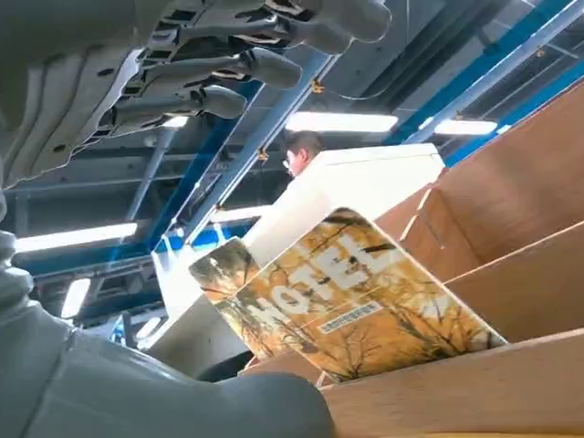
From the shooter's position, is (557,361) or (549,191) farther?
(549,191)

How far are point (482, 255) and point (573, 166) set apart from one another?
0.056m

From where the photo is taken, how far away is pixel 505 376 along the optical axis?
70 millimetres

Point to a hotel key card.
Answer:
(358, 297)

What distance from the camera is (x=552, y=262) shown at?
8.3 centimetres

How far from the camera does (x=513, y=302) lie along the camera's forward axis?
90mm

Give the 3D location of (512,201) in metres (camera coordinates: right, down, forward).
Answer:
(0.101, -0.008, 0.178)

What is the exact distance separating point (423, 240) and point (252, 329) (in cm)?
8.8

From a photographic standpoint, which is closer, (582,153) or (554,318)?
(554,318)

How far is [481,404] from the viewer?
7.4 cm

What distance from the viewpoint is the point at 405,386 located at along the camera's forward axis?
3.47 inches

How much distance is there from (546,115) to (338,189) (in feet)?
0.785

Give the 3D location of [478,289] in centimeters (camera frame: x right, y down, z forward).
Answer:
(4.6, 1.8, 9.6)

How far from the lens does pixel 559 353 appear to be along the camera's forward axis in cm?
6.2

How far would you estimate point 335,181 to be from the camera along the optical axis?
398 millimetres

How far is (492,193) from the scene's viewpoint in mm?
184

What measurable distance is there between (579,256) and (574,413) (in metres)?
0.033
